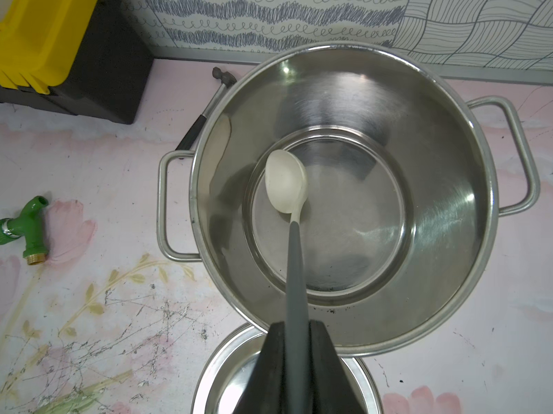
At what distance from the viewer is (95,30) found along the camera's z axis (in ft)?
1.10

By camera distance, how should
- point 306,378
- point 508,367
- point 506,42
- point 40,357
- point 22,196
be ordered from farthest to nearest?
point 22,196 → point 40,357 → point 506,42 → point 508,367 → point 306,378

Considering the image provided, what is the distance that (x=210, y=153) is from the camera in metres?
0.23

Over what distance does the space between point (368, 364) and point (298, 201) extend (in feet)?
0.78

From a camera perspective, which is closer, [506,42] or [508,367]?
[508,367]

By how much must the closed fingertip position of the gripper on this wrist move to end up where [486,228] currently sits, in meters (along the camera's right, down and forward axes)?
(0.162, -0.032, 0.079)

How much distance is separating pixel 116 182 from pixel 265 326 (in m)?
0.39

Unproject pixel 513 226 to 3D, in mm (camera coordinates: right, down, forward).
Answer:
(349, 27, 314)

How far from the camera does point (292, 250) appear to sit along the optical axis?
0.14 meters

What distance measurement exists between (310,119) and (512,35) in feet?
1.07

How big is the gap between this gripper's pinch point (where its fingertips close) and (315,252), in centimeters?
26.2

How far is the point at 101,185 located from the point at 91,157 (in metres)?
0.06

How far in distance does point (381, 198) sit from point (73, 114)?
57.4cm

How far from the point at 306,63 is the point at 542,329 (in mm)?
446

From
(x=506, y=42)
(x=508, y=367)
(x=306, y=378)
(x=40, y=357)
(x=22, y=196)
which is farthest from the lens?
(x=22, y=196)

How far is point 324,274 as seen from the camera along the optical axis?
0.34 metres

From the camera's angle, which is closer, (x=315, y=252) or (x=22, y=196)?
(x=315, y=252)

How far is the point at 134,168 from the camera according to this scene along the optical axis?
43.1 centimetres

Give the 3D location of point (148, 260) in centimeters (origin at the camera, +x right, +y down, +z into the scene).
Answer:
(-20.7, 8.1, 39.8)

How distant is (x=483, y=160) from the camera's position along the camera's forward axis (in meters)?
0.18

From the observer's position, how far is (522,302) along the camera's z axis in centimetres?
29.7

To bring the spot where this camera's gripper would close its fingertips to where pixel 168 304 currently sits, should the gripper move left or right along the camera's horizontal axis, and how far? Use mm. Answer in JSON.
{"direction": "left", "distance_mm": 175}

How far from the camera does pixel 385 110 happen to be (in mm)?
273

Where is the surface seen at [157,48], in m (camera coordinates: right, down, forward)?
(-0.241, -0.303, 0.487)

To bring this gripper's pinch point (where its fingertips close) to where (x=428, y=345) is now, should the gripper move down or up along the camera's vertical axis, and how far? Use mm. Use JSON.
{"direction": "down", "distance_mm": 131}

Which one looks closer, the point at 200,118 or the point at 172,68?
the point at 200,118

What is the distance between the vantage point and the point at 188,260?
0.21 meters
